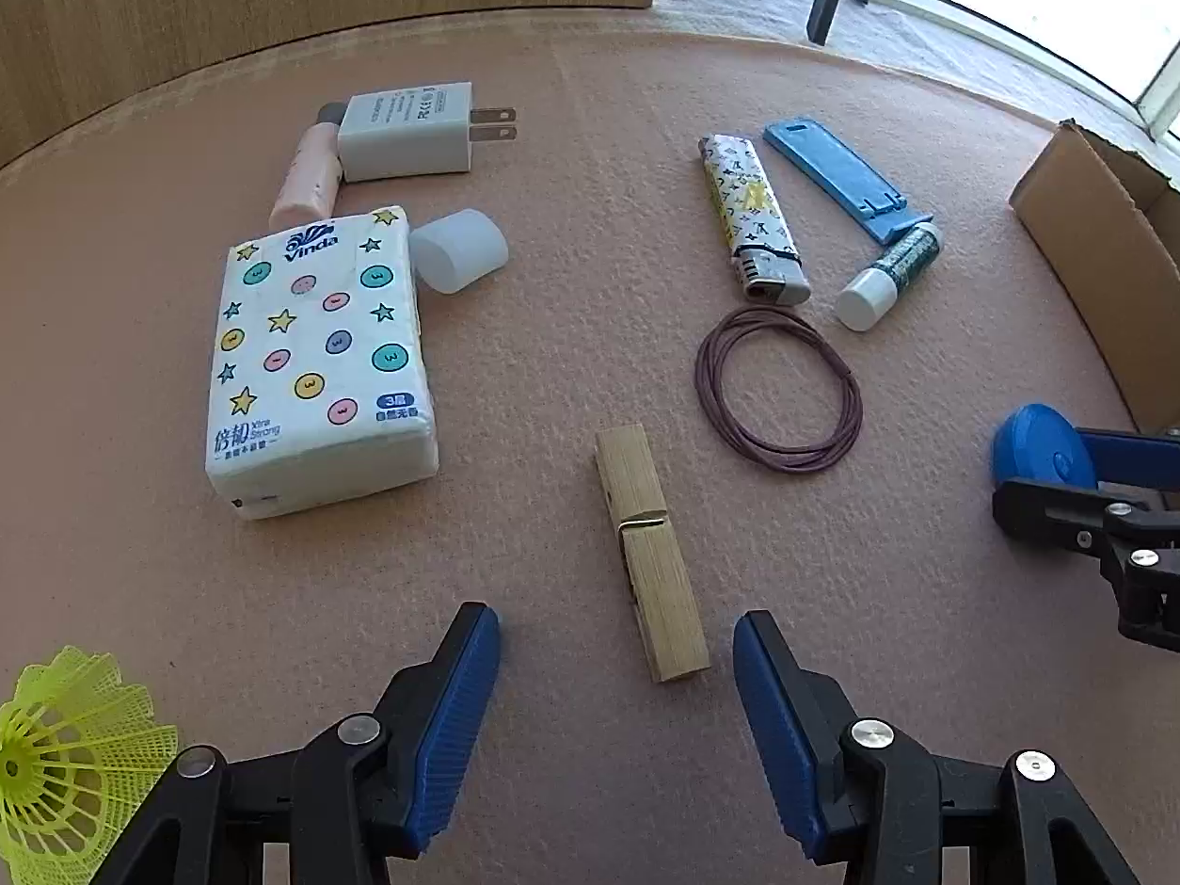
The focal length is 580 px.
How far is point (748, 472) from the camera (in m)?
0.149
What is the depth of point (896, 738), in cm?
7.2
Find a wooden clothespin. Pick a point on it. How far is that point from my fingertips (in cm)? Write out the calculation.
Where the fingertips would meet: pixel (616, 617), depth ≈ 13.1 cm
Wooden clothespin: pixel (631, 489), depth ≈ 13.7 cm
Ahead = object depth − fingertip depth = 13.7 − 13.1 = 0.6 cm
Right of the fingertips ≈ 0.4 cm
Down from the fingertips ≈ -2.9 cm
Distance = √(ahead² + right² + down²) = √(0.6² + 0.4² + (-2.9)²) = 3.0 cm
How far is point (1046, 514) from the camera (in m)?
0.132
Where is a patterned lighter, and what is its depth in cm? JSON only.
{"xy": [757, 233], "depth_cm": 17.3}
